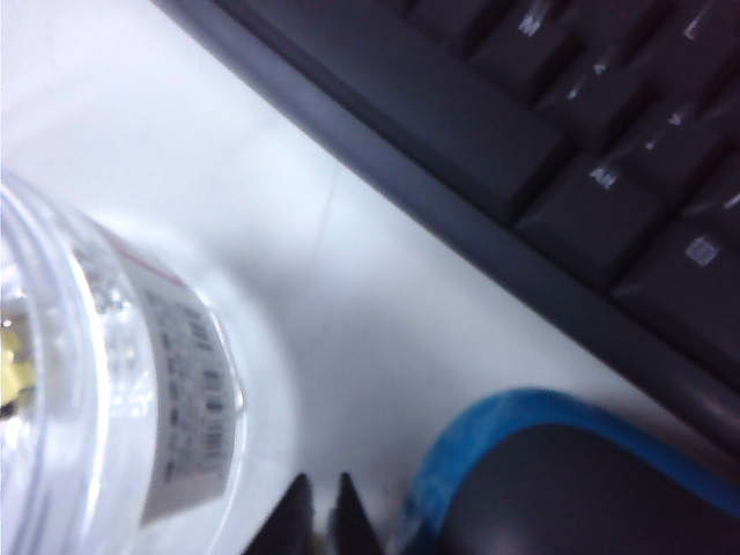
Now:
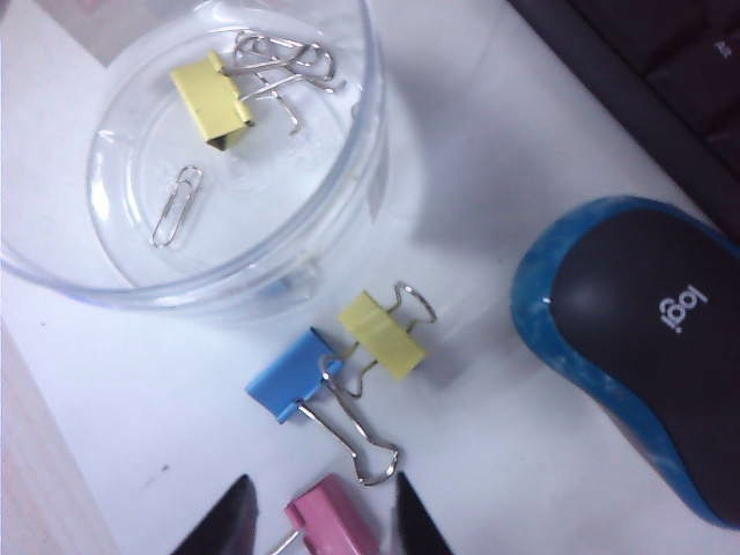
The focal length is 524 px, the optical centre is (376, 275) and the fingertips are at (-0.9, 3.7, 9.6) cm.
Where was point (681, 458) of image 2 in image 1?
out of view
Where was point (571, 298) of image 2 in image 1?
out of view
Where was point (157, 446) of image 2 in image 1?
out of view
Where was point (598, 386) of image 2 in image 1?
out of view
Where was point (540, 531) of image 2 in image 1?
out of view
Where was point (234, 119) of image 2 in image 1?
out of view
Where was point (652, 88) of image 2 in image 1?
[523, 237]
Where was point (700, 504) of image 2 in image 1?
out of view
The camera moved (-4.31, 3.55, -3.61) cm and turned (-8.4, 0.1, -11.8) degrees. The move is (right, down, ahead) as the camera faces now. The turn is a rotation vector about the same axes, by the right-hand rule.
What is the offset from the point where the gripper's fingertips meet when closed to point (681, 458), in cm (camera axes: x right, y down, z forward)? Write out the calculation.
Same point in image 1: out of view, so can't triangulate
Depth by eye ~ 12.6 cm
Right of the camera = (x - centre x) * depth / focal length = (681 - 376) * 12.6 / 524 = 7.3 cm
Down from the camera = (y - centre y) * depth / focal length = (458 - 275) * 12.6 / 524 = 4.4 cm
From the fingertips = (right, down, depth) - fingertips = (7.3, 4.4, 12.6) - (-0.9, 3.7, 9.6) = (8.2, 0.7, 3.0) cm
If I closed now, would that point be between the fingertips? no
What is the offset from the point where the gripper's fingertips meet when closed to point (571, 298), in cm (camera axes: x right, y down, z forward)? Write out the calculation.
Same point in image 1: out of view, so can't triangulate
Depth by eye ~ 13.0 cm
Right of the camera = (x - centre x) * depth / focal length = (571 - 376) * 13.0 / 524 = 4.8 cm
Down from the camera = (y - centre y) * depth / focal length = (298 - 275) * 13.0 / 524 = 0.6 cm
From the fingertips = (right, down, depth) - fingertips = (4.8, 0.6, 13.0) - (-0.9, 3.7, 9.6) = (5.7, -3.1, 3.4) cm
If I closed now, would that point be between the fingertips? no
